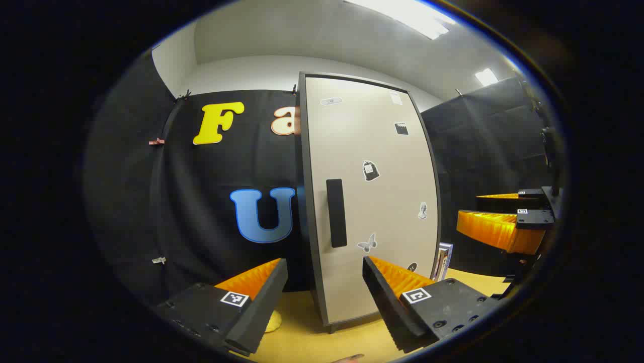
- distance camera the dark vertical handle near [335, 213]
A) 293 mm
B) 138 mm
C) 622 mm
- A)
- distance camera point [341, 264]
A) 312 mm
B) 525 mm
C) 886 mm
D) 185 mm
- A)
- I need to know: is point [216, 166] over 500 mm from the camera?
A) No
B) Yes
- B)
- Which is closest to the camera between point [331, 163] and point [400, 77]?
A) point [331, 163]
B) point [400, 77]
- A)
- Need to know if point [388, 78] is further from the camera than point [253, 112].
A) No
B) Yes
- B)
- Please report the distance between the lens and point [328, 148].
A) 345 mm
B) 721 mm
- A)
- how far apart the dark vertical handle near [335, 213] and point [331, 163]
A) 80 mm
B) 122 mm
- B)
